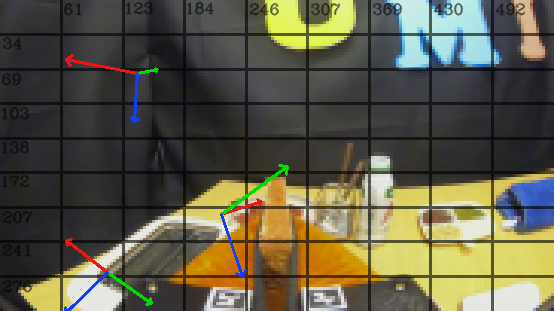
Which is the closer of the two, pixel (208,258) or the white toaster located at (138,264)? pixel (208,258)
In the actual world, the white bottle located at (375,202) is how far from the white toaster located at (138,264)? 35.5 cm
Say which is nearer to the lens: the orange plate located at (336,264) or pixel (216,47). the orange plate located at (336,264)
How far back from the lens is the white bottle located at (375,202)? 40.1 cm
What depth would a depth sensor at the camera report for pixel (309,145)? 76.4 cm
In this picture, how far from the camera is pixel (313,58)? 68.8 cm
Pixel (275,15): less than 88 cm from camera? yep
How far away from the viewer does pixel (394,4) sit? 56.8 cm
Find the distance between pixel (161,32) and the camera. 77.6 cm
